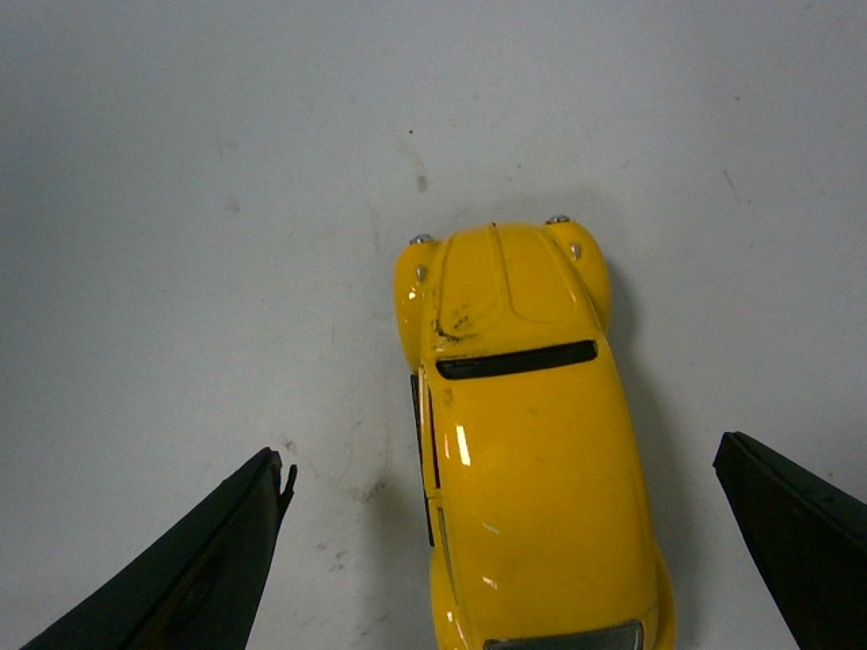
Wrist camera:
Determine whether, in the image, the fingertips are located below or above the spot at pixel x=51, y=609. above
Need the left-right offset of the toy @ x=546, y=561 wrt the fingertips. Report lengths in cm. right 1.0
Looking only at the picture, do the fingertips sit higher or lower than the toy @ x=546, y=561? higher
